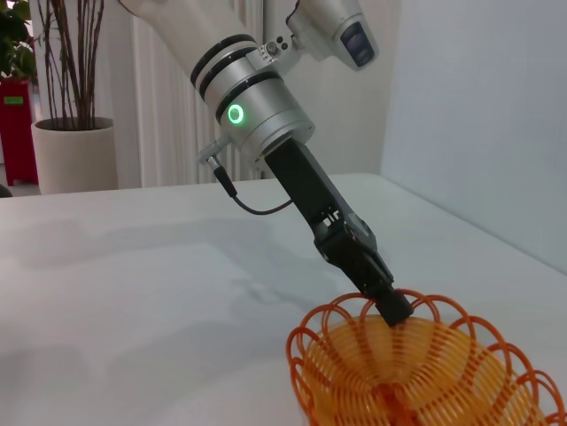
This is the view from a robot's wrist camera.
**Depth of the surface at (145,261) from the viewer in cm? Just the number.**
51.4

**At what distance from the camera does the surface at (182,90) appear in cm? Just the number.**
164.8

**Camera-to-surface at (146,149) range in cm? Just the number.**
168.5

**which is deeper the surface at (22,157) or the surface at (552,67)**
surface at (22,157)

